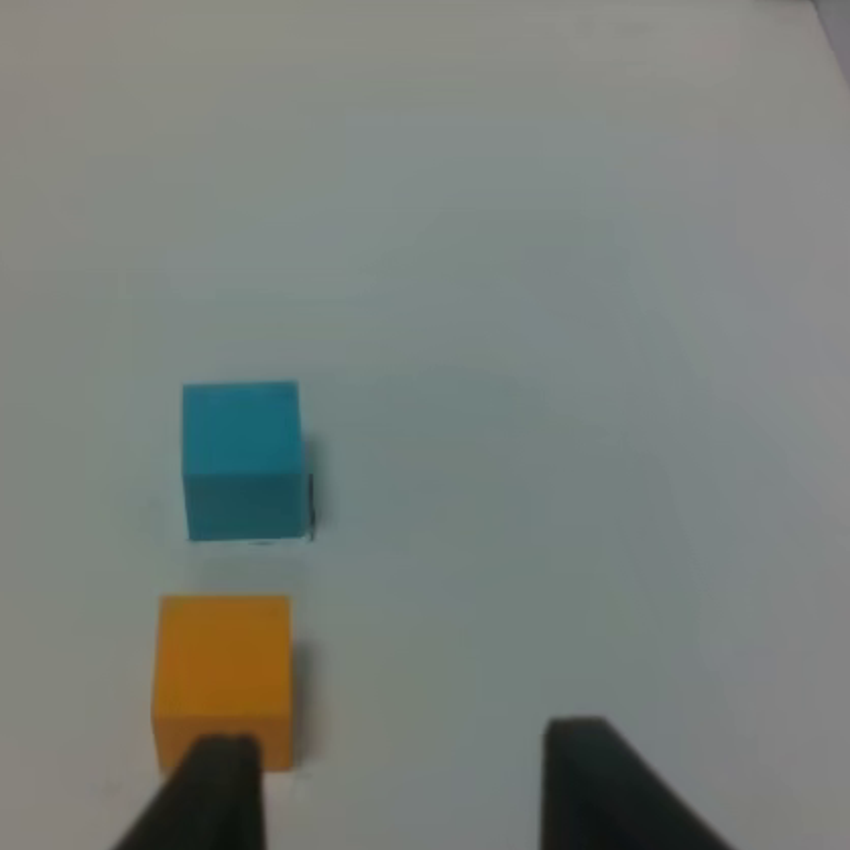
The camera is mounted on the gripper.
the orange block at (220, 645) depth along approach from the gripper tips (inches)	9
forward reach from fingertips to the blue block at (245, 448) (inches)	11
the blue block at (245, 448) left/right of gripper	left
